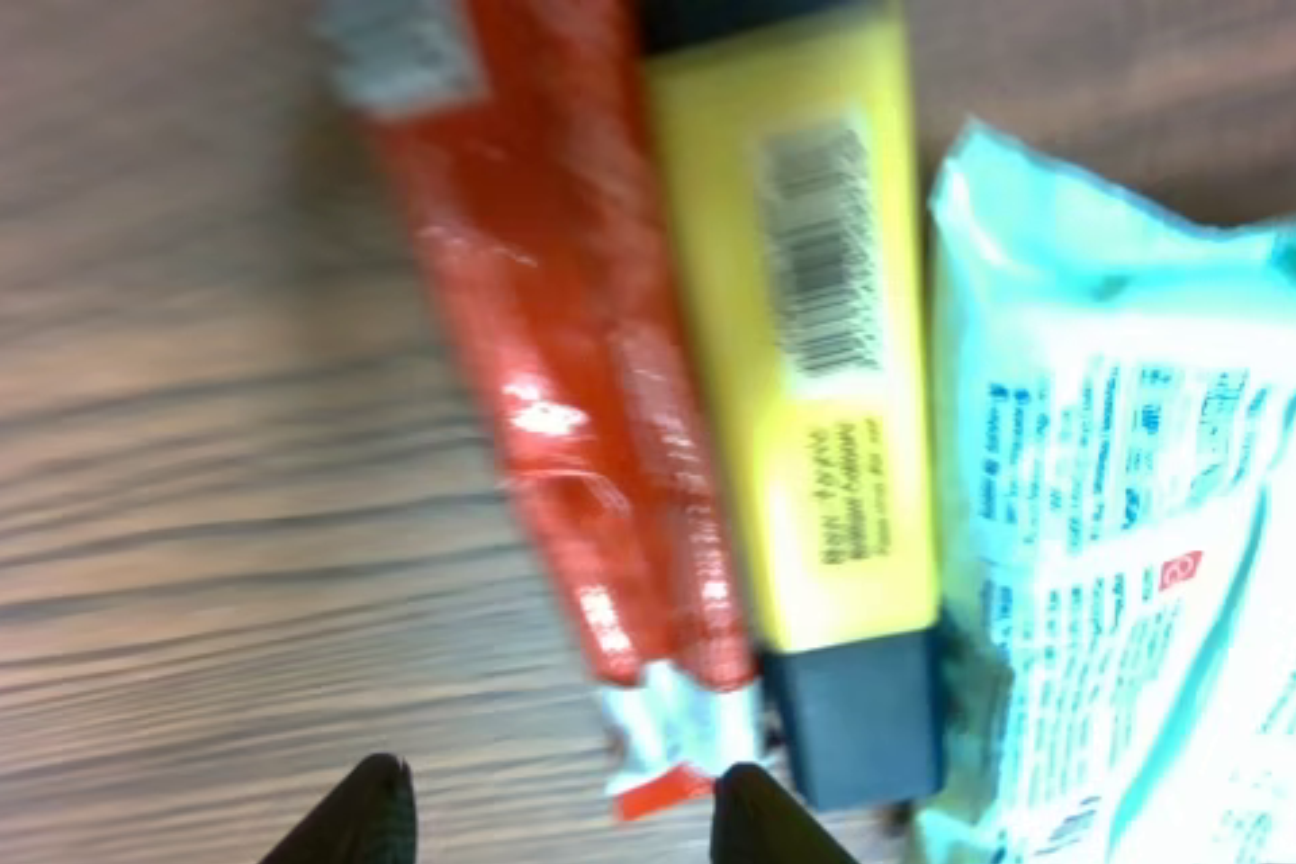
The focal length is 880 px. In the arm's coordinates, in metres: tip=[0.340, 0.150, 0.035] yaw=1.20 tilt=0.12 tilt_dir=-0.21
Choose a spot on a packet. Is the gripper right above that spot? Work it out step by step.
Packet: at (1189, 538)
Going straight down, the gripper lands at: (568, 607)
Gap right in the picture ≈ 0.072 m
Gap up in the picture ≈ 0.021 m
Picture right, in the arm's axes = (cos(yaw), sin(yaw)) = (cos(1.20), sin(1.20)) = (0.362, 0.932)
Picture up, in the arm's axes = (-sin(yaw), cos(yaw)) = (-0.932, 0.362)
Move = gap right · picture right + gap up · picture up = 0.072 · (0.362, 0.932) + 0.021 · (-0.932, 0.362) = (0.006, 0.075) m
Target = tip + move = (0.340, 0.150) + (0.006, 0.075) = (0.346, 0.225) m
Distance to move = √(0.006² + 0.075²) = 0.075 m
Lined up (within 0.02 m)? 0.075 ≥ 0.02, so no
